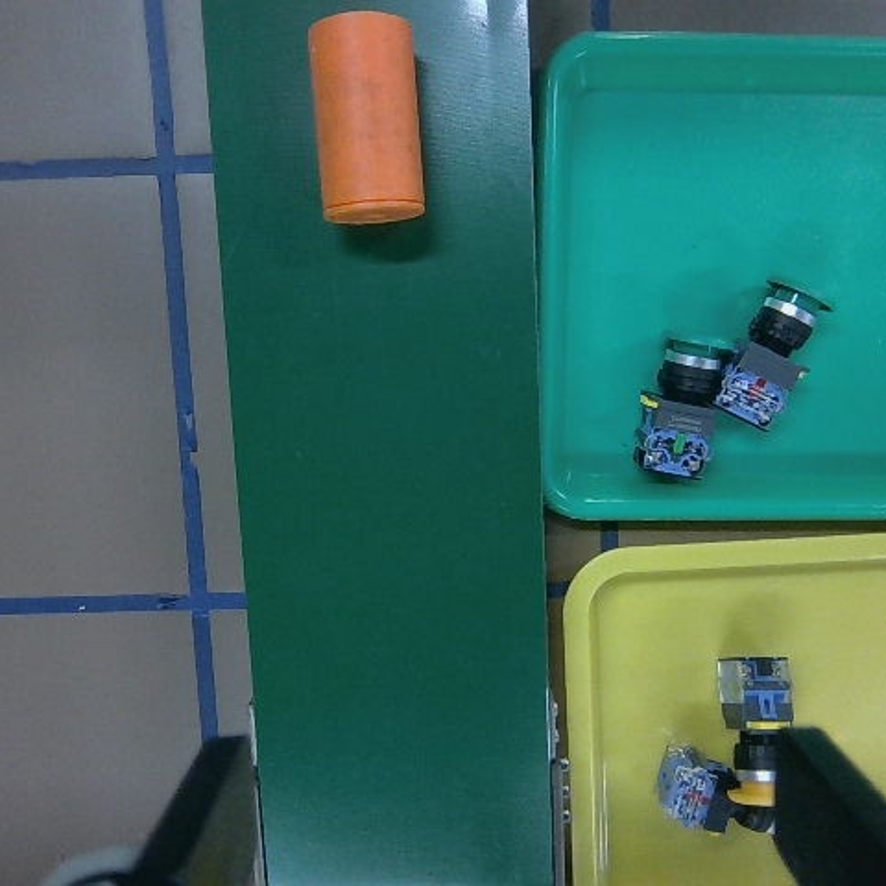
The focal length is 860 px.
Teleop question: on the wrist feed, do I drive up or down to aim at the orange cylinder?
up
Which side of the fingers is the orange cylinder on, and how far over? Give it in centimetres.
4.8 to the left
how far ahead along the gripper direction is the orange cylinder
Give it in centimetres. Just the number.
22.3
